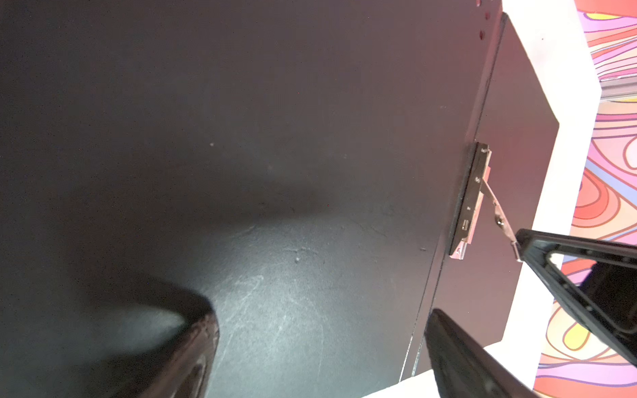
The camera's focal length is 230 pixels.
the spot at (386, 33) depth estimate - 12.2 cm.
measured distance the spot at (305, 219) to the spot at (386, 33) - 10.3 cm.
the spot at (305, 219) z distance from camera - 11.4 cm.
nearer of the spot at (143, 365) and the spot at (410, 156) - The spot at (143, 365).
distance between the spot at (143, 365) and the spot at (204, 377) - 2.2 cm.
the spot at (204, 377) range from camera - 8.6 cm.
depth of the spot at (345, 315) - 14.1 cm.
